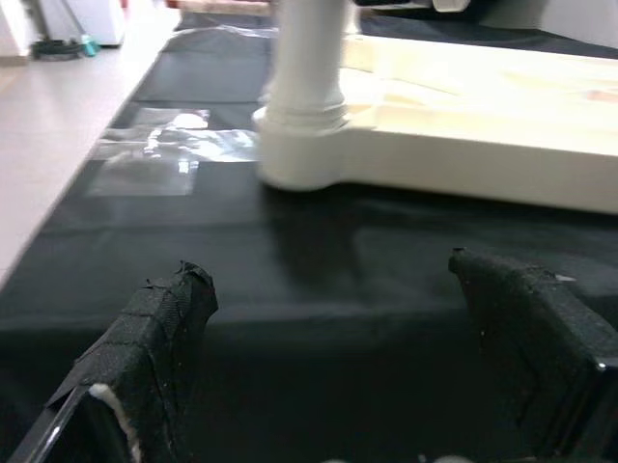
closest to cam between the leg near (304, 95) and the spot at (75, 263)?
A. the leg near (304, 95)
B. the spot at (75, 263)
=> B
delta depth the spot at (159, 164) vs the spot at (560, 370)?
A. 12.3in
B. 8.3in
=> B
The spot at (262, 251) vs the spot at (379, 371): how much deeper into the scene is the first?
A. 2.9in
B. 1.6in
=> B
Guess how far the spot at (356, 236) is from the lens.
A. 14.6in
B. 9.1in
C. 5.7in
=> B
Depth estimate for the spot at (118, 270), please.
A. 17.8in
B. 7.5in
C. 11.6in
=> B
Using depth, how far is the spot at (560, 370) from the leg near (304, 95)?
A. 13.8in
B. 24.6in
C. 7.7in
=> C
